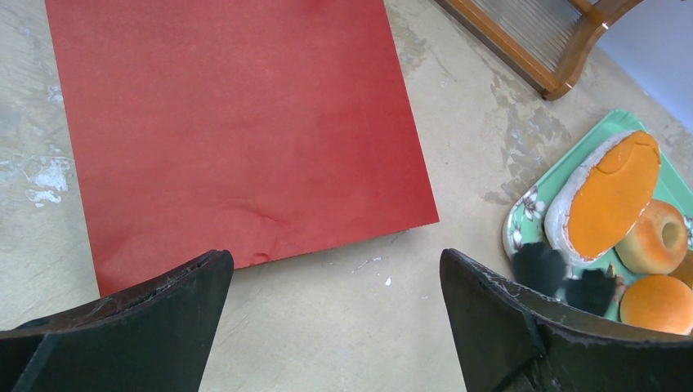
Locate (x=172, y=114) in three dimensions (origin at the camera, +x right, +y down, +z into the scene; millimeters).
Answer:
(-118, -56, 230)

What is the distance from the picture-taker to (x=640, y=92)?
1.692ft

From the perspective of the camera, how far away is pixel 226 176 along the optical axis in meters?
0.237

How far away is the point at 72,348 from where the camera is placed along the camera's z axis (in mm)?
64

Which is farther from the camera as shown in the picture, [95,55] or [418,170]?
[418,170]

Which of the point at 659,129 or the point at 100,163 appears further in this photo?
the point at 659,129

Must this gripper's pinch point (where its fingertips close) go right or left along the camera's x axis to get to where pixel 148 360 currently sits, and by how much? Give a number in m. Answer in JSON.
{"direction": "left", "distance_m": 0.044}

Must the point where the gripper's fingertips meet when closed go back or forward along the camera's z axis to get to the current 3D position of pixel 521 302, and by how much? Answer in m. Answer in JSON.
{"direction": "back", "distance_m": 0.060}

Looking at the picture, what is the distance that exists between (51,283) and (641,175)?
0.541 meters

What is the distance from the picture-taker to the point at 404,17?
39.0cm

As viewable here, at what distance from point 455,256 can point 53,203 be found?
0.861ft

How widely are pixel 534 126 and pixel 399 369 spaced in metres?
0.316

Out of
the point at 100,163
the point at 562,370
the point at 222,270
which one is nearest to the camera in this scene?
the point at 562,370

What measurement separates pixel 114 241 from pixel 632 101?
0.644 m

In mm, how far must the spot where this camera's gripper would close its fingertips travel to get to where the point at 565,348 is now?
97

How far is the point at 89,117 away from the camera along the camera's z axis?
211 mm

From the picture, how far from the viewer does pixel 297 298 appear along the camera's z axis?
275mm

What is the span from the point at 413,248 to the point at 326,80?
16.4 centimetres

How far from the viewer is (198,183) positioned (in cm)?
23.0

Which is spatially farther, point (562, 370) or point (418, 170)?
point (418, 170)

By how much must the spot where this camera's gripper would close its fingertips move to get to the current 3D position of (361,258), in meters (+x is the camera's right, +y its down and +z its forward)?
(0.016, 0.026, 0.153)

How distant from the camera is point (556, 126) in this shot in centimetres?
43.1

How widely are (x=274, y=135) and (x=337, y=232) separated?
0.083 meters

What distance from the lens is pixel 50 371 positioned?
0.194ft

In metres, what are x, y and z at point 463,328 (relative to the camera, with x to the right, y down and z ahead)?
(0.038, 0.043, 0.118)

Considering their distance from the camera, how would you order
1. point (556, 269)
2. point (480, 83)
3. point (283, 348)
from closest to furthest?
point (283, 348)
point (556, 269)
point (480, 83)

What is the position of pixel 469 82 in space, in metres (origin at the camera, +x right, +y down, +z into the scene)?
(0.134, -0.133, 0.398)
